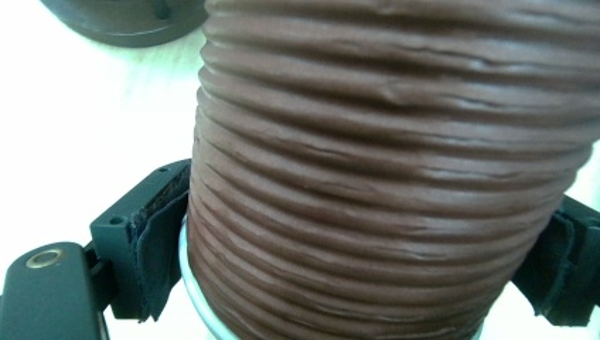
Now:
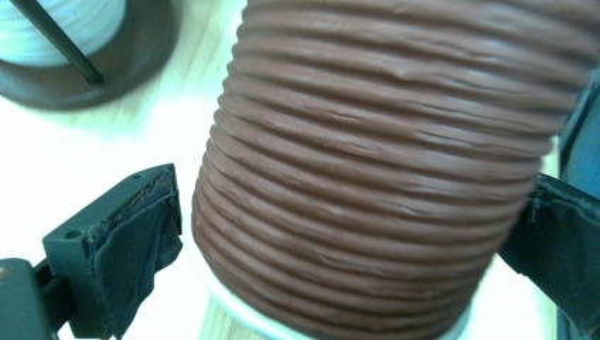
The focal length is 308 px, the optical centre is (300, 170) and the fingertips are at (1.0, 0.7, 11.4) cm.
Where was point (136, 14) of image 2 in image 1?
out of view
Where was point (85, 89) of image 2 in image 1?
[153, 25]
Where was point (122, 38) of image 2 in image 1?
out of view
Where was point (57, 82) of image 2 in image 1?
[127, 16]
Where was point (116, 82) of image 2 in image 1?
[183, 19]
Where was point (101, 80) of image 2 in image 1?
[168, 14]
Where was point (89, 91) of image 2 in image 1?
[157, 27]
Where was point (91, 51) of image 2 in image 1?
out of view
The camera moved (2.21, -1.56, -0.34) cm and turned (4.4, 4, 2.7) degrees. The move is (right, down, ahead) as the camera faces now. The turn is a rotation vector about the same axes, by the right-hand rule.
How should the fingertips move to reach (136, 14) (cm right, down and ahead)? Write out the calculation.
Match in image 1: out of view, so can't triangulate
Depth ≈ 16.7 cm
Right of the camera = (x - centre x) * depth / focal length = (136 - 300) * 16.7 / 308 = -8.9 cm
Down from the camera = (y - centre y) * depth / focal length = (14 - 170) * 16.7 / 308 = -8.5 cm
From the fingertips = (right, down, depth) - fingertips = (-8.9, -8.5, 16.7) - (1.0, 0.7, 11.4) = (-9.9, -9.2, 5.3) cm
If I closed now, would that point be between the fingertips? no
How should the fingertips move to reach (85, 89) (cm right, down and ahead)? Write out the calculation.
Match in image 1: (153, 25)
Lens distortion: small
With the camera's turn undone = (153, 25) rotated by (-4.4, -4, -2.7) degrees = (125, 56)
Parallax in x = 125 - 85 = 40 px
Pixels from centre = 125 - 300 = -175 px
Depth = (focal length * move right - pixels from centre * move ahead) / parallax = (308 * 2.21 - (-175) * (-0.34)) / 40 = (680.68 - 59.5) / 40 = 621.18 / 40 = 15.5 cm
Right of the camera = (x - centre x) * depth / focal length = (85 - 300) * 15.5 / 308 = -10.8 cm
Down from the camera = (y - centre y) * depth / focal length = (89 - 170) * 15.5 / 308 = -4.1 cm
From the fingertips = (right, down, depth) - fingertips = (-10.8, -4.1, 15.5) - (1.0, 0.7, 11.4) = (-11.8, -4.8, 4.1) cm
If I closed now, would that point be between the fingertips? no
